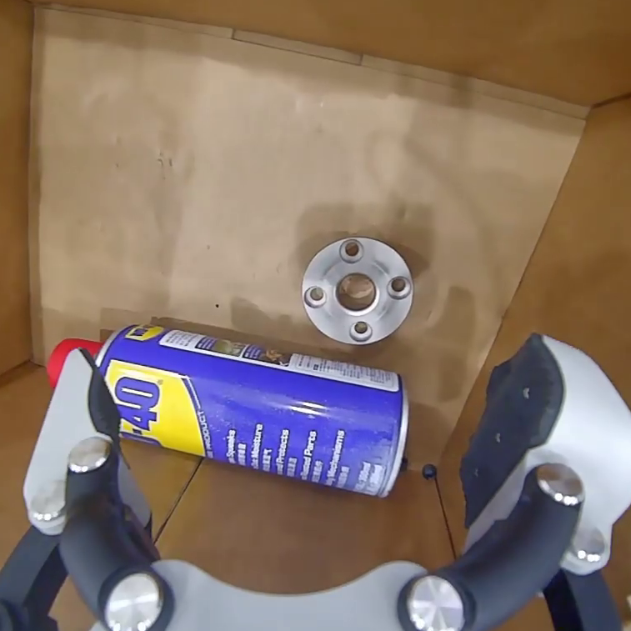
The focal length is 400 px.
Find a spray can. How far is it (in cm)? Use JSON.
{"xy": [292, 415], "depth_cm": 18.8}
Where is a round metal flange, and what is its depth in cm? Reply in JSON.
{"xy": [355, 283], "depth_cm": 21.3}
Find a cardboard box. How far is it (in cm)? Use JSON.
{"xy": [529, 103], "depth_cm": 17.9}
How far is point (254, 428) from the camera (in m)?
0.192
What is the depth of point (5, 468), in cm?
19.0
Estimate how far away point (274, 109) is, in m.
0.200
